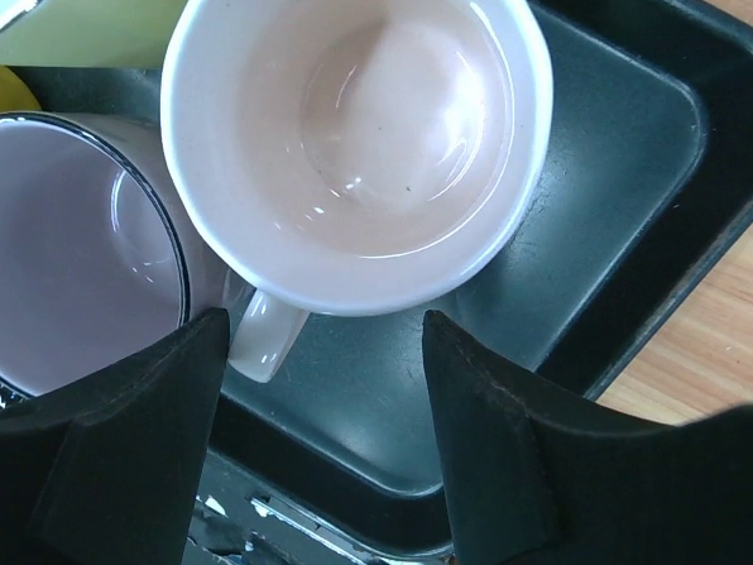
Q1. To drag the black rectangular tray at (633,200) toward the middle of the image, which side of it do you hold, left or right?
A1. Left.

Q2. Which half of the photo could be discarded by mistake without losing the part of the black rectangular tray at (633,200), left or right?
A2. Left.

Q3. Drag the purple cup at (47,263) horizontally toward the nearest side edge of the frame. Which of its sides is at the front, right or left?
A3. Left.

